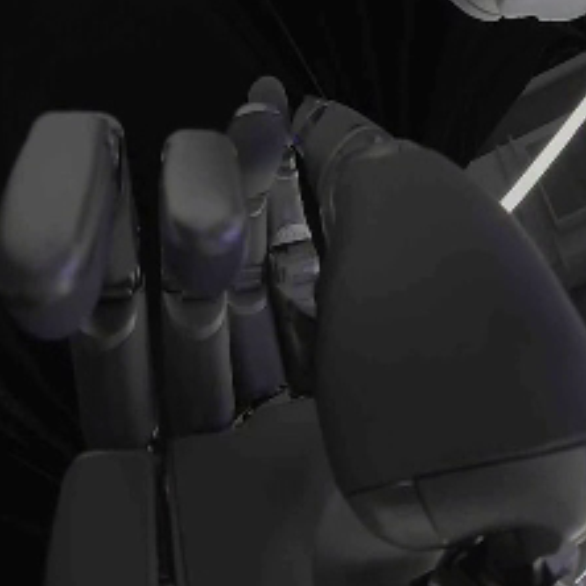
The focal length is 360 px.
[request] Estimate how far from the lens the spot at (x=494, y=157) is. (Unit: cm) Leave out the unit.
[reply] 222.1
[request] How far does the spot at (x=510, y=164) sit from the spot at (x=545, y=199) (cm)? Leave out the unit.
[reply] 36.4
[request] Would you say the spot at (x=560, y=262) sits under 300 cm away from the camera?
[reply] yep
